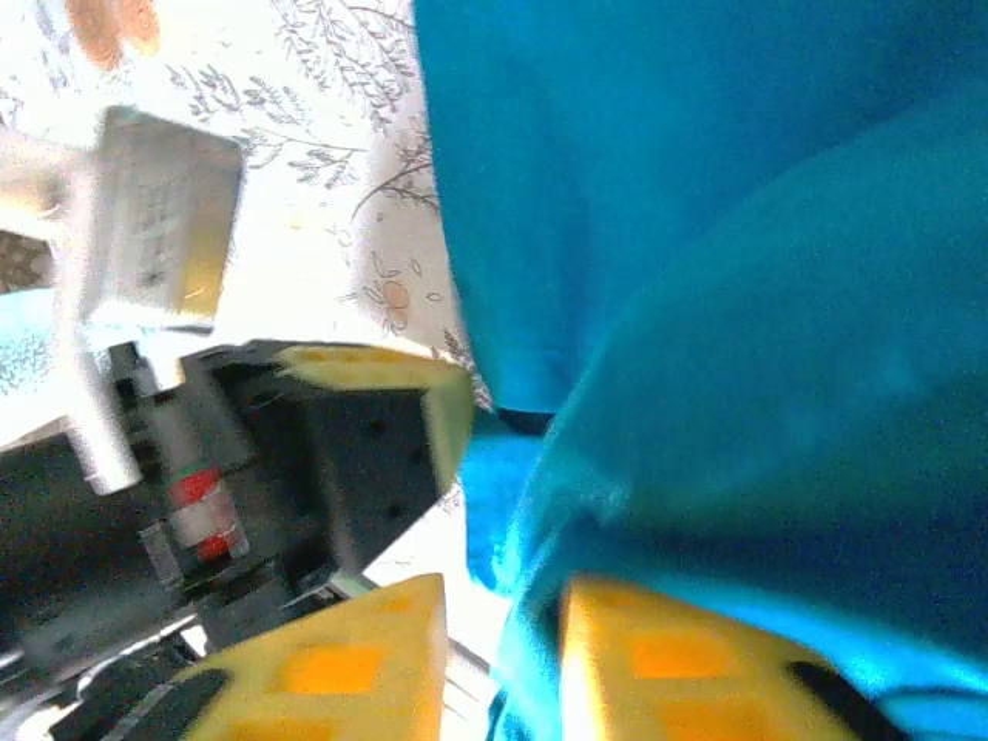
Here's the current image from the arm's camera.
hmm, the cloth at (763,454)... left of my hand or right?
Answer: Right, judging by the image.
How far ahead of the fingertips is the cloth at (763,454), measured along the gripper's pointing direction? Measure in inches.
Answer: Still 0.7 inches.
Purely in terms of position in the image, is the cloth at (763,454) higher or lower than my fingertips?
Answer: In the image, the cloth at (763,454) appears higher than the fingertips.
